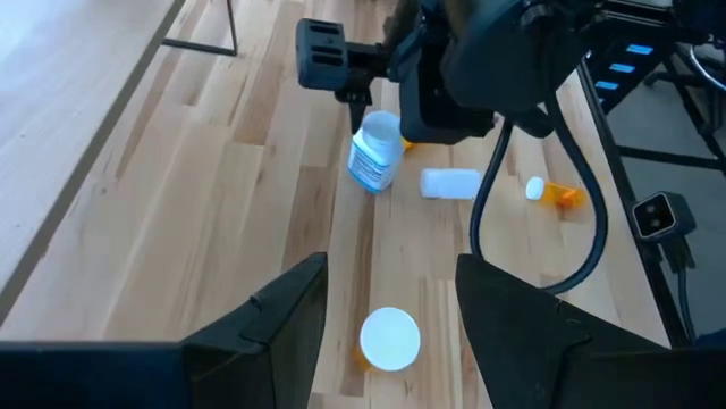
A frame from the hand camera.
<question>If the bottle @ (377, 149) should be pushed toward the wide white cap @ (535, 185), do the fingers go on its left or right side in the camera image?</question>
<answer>left</answer>
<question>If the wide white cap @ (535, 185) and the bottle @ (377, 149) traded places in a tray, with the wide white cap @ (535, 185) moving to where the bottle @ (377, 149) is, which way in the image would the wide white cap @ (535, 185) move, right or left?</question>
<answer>left</answer>
